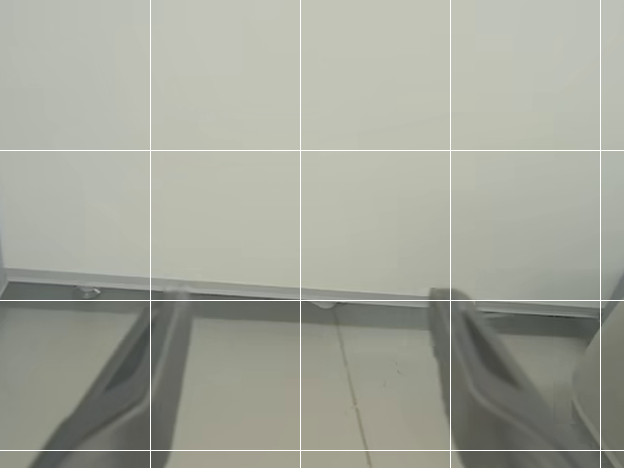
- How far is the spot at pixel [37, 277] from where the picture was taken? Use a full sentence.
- The estimated depth of the spot at pixel [37, 277] from the camera is 31.8 inches.
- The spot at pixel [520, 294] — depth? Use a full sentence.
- The estimated depth of the spot at pixel [520, 294] from the camera is 37.4 inches.
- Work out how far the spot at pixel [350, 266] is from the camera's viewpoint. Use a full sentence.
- The camera sees the spot at pixel [350, 266] at a depth of 34.3 inches.
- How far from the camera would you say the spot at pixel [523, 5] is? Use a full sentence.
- The spot at pixel [523, 5] has a depth from the camera of 27.9 inches.
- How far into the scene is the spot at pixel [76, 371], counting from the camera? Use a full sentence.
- The camera is separated from the spot at pixel [76, 371] by 30.2 inches.
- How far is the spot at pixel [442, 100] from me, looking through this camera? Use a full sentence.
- The spot at pixel [442, 100] is at a depth of 29.8 inches.
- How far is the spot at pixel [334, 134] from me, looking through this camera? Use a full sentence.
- The estimated depth of the spot at pixel [334, 134] from the camera is 30.0 inches.
